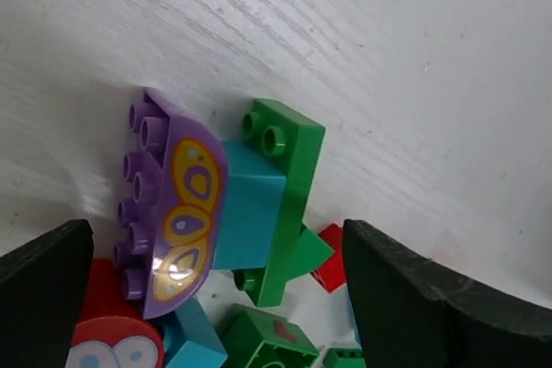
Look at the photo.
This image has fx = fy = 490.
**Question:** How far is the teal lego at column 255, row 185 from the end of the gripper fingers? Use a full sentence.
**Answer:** The Euclidean distance from the gripper fingertips to the teal lego at column 255, row 185 is 20mm.

